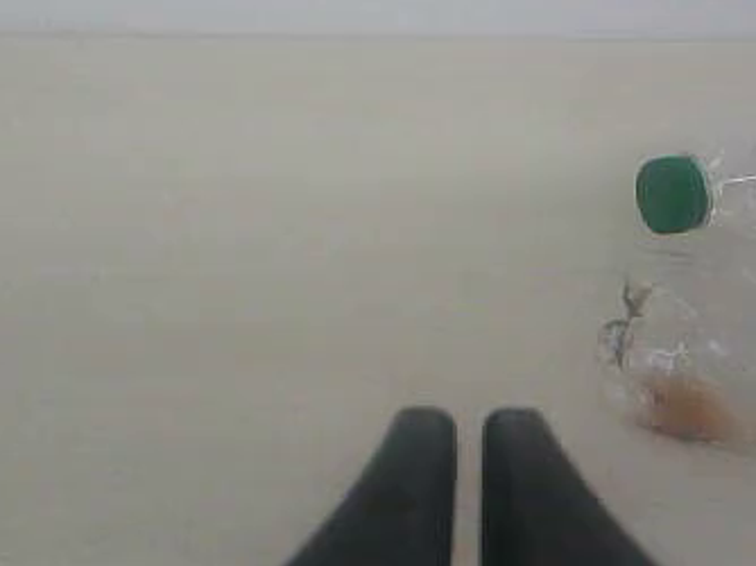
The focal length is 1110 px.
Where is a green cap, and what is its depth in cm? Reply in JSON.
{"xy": [673, 191], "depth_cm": 46.7}
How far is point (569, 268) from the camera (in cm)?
48.2
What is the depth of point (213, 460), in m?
0.39
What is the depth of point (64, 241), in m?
0.50
